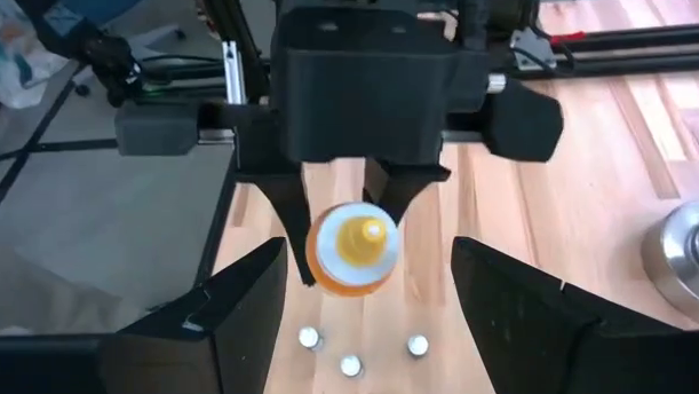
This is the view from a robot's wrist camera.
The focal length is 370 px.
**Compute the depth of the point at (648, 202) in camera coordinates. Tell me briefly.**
42.1 cm or so.

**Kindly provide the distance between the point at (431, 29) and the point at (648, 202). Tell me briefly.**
~44.9 cm

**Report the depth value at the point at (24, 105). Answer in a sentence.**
Its depth is about 214.2 cm.

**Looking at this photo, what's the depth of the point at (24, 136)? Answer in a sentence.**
I'd say 198.2 cm.

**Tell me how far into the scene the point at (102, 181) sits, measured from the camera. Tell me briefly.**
Roughly 172.9 cm.

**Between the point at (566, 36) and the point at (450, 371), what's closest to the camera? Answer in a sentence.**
The point at (450, 371) is in front.

